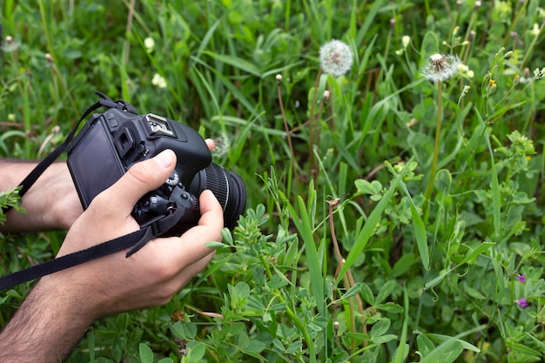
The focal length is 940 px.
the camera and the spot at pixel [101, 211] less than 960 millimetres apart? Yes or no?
yes
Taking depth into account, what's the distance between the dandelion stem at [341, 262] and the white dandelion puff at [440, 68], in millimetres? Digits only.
191
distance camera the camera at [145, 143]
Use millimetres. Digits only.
799
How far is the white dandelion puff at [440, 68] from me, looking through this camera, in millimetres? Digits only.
824
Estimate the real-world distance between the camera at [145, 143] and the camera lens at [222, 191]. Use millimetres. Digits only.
92
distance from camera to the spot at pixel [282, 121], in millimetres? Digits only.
1090
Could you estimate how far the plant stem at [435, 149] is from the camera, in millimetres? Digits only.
877
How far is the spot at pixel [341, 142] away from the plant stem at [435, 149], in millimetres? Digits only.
145
